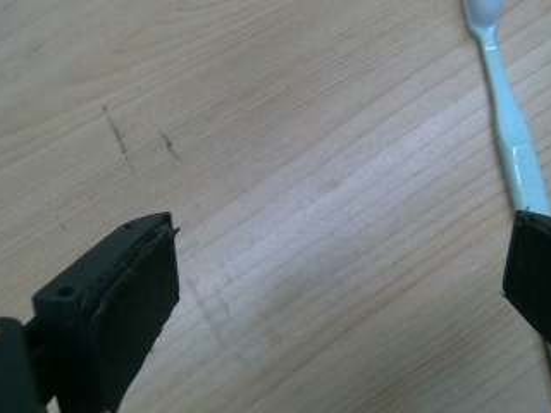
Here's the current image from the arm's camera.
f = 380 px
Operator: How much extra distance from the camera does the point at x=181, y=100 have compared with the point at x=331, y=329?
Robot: Something like 3.7 centimeters.
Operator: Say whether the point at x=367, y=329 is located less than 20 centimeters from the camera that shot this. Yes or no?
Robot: Yes
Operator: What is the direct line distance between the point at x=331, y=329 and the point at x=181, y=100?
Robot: Just about 12.9 centimeters.
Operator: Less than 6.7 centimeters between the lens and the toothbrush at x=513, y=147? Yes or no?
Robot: No
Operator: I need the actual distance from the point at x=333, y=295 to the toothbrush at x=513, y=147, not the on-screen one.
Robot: The distance is about 9.7 centimeters.
